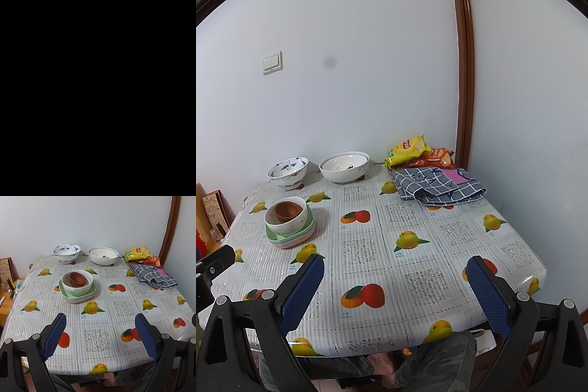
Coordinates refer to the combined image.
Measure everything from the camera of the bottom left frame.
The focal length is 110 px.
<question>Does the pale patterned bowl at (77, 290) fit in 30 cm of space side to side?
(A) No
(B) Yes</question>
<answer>(B)</answer>
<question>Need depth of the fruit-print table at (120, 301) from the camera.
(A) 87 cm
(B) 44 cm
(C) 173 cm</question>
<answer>(B)</answer>
